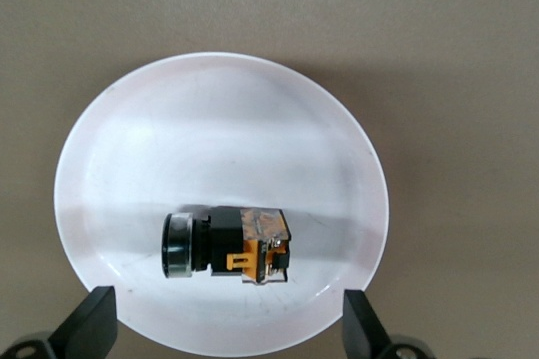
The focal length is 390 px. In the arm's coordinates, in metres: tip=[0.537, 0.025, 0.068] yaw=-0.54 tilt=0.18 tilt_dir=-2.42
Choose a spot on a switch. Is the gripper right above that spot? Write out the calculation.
Switch: pixel (227, 244)
Going straight down, the gripper lands at: (240, 253)
Gap right in the picture ≈ -0.007 m
Gap up in the picture ≈ 0.005 m
Picture right, in the arm's axes = (cos(yaw), sin(yaw)) = (cos(-0.54), sin(-0.54)) = (0.858, -0.514)
Picture up, in the arm's axes = (-sin(yaw), cos(yaw)) = (0.514, 0.858)
Move = gap right * picture right + gap up * picture up = -0.007 * (0.858, -0.514) + 0.005 * (0.514, 0.858) = (-0.003, 0.008) m
Target = tip + move = (0.537, 0.025) + (-0.003, 0.008) = (0.534, 0.033) m
Length of the move = sqrt((-0.003)^2 + 0.008^2) = 0.009 m
Lined up (within 0.02 m)? 0.009 < 0.02, so yes
